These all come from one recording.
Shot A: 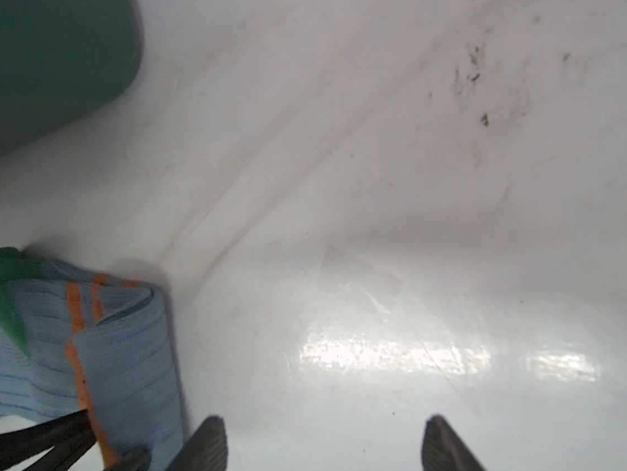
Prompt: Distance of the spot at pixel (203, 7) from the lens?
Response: Approximately 144 mm.

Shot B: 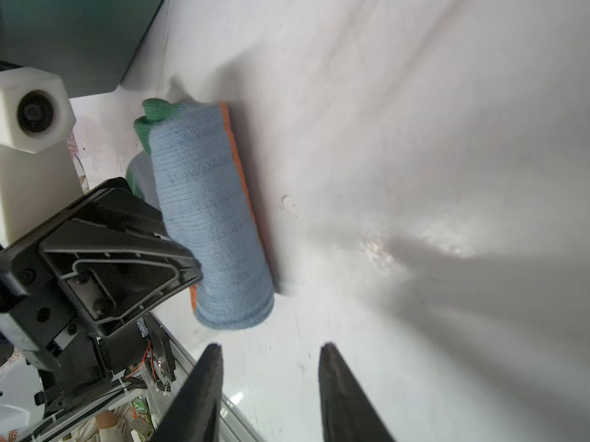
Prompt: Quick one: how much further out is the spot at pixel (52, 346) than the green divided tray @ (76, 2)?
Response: Approximately 30 mm.

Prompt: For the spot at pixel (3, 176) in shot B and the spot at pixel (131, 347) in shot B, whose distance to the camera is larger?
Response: The spot at pixel (131, 347) in shot B.

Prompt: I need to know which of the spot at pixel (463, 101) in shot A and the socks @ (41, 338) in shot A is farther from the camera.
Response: The socks @ (41, 338) in shot A.

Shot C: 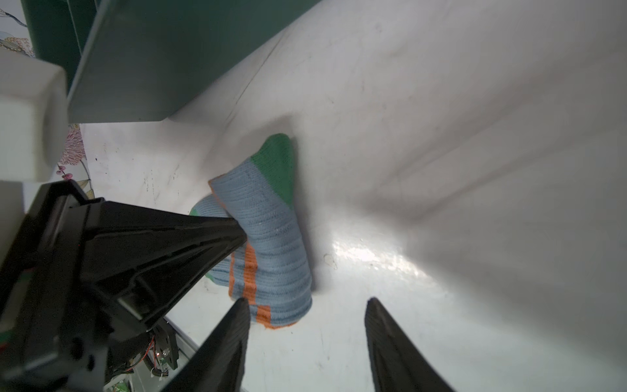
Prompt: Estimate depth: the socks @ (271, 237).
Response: Approximately 129 mm.

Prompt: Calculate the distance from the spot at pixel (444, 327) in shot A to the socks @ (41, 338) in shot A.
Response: Approximately 206 mm.

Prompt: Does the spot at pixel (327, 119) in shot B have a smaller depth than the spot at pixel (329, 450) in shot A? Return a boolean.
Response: True

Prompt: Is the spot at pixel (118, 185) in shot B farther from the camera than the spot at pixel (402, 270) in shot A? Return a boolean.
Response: True

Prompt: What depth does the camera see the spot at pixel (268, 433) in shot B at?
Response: Approximately 225 mm.

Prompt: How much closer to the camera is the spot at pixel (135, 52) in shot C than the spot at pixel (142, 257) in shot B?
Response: 36 mm.

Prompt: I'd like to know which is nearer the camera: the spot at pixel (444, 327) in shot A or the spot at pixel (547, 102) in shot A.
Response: The spot at pixel (547, 102) in shot A.

